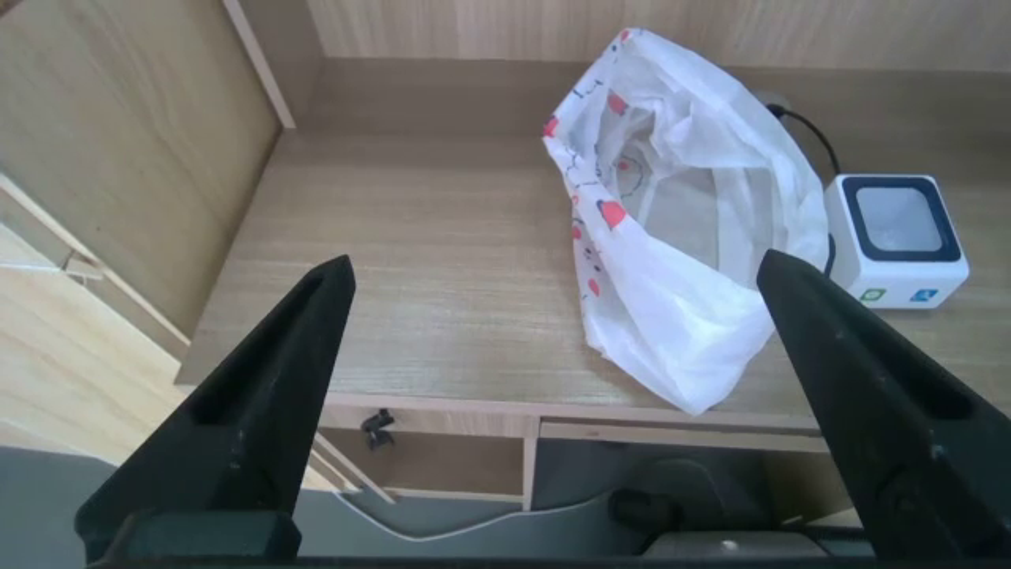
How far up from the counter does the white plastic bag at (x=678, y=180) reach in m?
Its top is 0.118 metres up.
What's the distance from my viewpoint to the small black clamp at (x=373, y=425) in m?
About 0.476 metres from the camera.
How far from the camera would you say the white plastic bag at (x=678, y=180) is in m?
0.545 metres.
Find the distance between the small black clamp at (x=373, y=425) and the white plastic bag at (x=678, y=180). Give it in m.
The distance is about 0.387 metres.
